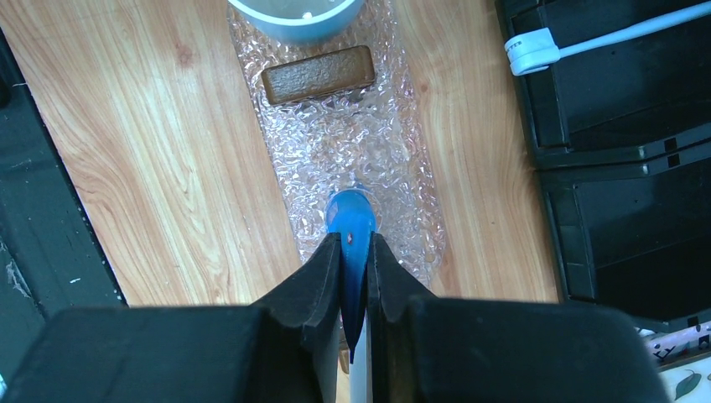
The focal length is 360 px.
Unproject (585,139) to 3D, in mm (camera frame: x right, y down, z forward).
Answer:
(167, -43, 255)

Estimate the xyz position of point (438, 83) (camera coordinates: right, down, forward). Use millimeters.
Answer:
(66, -88, 272)

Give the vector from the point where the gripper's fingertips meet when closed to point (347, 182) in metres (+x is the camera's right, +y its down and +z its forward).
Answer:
(0.003, -0.031, 0.130)

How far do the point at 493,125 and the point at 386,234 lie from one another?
0.394 feet

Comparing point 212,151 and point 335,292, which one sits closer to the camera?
point 335,292

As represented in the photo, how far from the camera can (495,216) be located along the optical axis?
0.297m

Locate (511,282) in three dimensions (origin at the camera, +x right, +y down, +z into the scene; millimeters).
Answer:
(138, 72, 310)

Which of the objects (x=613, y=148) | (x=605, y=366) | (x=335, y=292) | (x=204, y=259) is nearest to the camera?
(x=605, y=366)

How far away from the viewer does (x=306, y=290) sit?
8.7 centimetres

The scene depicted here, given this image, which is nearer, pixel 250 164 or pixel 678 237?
pixel 250 164

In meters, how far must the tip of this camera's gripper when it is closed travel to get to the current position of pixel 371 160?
0.141

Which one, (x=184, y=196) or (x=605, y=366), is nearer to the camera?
(x=605, y=366)

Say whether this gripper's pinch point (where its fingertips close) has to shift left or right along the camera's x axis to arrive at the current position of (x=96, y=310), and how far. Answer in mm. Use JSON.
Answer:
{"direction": "left", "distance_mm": 19}

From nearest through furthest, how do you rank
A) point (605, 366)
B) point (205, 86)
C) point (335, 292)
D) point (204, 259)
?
point (605, 366)
point (335, 292)
point (205, 86)
point (204, 259)

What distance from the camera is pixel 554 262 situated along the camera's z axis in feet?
0.904

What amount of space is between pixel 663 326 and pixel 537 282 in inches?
3.48

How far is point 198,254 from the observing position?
0.958 feet

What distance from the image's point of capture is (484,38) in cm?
26.7

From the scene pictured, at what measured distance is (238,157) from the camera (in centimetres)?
27.7

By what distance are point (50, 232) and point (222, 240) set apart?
133mm

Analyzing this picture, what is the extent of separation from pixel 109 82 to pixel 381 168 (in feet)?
0.693

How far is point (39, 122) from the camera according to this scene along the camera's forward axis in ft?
0.865

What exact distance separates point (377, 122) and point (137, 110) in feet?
0.589

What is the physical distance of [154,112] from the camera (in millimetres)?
267

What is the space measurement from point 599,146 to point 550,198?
47 mm

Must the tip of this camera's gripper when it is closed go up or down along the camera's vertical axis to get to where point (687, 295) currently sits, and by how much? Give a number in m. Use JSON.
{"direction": "down", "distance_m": 0.049}

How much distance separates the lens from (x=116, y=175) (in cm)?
27.6
